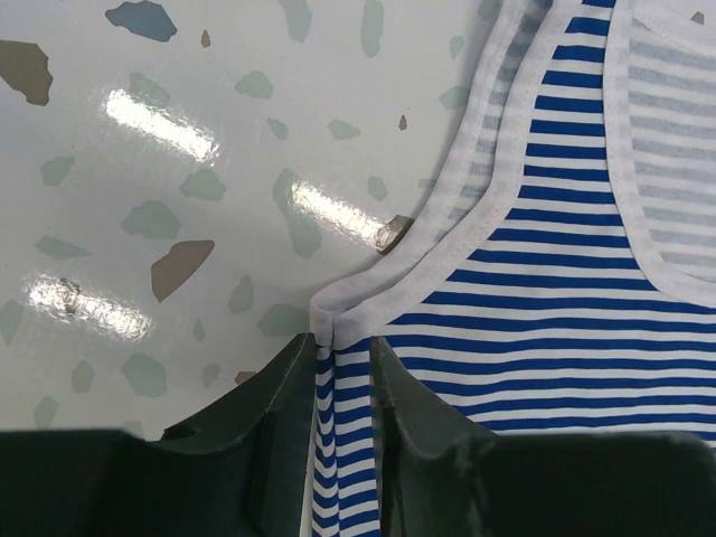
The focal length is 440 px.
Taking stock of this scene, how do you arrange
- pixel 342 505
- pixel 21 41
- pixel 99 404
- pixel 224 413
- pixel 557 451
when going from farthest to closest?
pixel 342 505 → pixel 99 404 → pixel 21 41 → pixel 224 413 → pixel 557 451

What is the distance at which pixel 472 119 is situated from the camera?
169 millimetres

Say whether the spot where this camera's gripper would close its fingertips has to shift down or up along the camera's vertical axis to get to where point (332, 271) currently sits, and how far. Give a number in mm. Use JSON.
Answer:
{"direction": "up", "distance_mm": 25}

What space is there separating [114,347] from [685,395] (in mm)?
252

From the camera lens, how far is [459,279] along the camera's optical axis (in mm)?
173

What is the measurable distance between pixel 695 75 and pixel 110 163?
0.232m

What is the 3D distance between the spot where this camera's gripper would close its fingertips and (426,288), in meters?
0.043

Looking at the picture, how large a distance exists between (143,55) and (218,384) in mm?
115

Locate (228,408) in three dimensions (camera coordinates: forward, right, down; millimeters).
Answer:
(84, -26, 26)

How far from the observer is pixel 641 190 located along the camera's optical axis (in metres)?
0.184

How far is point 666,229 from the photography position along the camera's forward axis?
0.192 metres

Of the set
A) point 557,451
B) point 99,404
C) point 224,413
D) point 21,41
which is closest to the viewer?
point 557,451

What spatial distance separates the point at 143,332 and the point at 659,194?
8.51 inches

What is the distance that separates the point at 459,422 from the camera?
0.258 ft

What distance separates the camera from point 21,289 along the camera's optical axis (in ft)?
0.463

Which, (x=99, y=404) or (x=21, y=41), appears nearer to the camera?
(x=21, y=41)

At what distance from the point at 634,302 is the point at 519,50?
0.393 feet

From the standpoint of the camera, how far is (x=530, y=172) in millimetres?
172

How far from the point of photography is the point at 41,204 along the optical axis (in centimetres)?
13.8

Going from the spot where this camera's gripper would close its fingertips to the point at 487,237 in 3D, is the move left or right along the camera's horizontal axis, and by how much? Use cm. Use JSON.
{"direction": "right", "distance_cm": 5.6}

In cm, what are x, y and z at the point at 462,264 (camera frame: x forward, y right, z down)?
(17.2, 3.8, -0.3)

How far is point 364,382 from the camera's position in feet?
0.569

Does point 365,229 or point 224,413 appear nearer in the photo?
point 224,413

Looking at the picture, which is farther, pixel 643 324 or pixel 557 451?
pixel 643 324

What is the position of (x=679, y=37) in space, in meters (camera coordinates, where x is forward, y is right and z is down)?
(0.178, 0.130, -0.097)

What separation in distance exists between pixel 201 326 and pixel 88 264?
0.042m

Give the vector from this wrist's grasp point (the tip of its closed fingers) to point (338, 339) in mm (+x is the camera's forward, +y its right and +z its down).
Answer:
(18, -2, 1)
